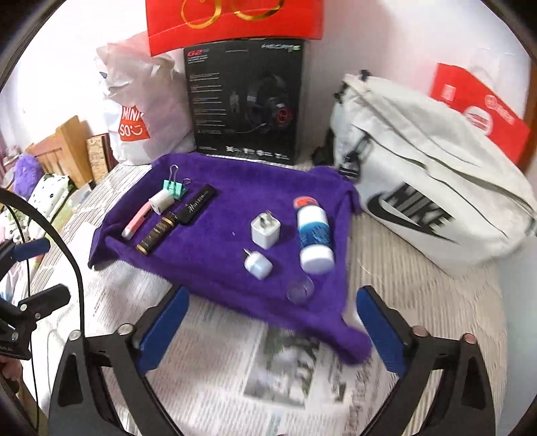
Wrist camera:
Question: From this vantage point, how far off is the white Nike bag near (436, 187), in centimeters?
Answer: Approx. 19.1 centimeters

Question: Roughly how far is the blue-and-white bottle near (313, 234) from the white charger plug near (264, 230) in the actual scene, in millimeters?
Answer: Approx. 55 millimeters

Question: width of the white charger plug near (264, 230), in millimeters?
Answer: Approx. 39 millimeters

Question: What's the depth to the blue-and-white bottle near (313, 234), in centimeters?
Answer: Approx. 22.3 centimeters

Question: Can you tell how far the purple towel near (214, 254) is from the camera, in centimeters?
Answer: Approx. 24.4 centimeters

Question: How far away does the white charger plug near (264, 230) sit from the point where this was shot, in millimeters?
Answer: Approx. 235 millimeters

